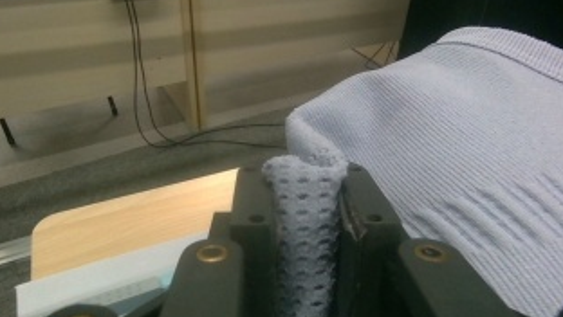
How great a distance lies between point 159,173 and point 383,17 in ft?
3.82

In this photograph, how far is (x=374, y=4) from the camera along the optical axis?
168.3 centimetres

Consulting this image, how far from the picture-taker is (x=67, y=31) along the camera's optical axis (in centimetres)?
113.2

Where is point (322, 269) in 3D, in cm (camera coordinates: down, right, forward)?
(2.6, 0.9, 9.0)

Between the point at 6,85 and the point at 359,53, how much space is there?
68.84 inches

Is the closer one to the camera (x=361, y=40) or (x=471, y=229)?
(x=471, y=229)

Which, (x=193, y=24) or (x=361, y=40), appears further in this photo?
(x=361, y=40)

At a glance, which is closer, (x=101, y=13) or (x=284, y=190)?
(x=284, y=190)

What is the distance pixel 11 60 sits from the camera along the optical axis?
1.10 m

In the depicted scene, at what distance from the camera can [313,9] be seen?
1.55 metres

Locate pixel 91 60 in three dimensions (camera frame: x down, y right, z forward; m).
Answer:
(-0.310, -0.602, 1.209)

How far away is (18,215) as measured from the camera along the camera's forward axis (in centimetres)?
119.1

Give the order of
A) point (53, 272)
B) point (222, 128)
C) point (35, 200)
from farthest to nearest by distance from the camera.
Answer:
point (222, 128), point (35, 200), point (53, 272)

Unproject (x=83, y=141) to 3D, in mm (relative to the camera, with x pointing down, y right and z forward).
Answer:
(-67, -775, 1494)

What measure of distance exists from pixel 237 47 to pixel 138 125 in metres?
0.53

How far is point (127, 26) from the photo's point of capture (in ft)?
3.97

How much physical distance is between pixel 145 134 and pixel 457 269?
63.53 inches

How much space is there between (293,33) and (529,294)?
156.3 cm

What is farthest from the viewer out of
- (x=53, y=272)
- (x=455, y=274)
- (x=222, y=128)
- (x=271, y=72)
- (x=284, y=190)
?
(x=271, y=72)

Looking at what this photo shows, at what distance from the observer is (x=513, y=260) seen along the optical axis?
99mm

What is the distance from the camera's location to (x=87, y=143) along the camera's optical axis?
4.891 feet

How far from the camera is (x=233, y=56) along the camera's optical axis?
1495 mm

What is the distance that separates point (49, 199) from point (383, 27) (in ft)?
4.97
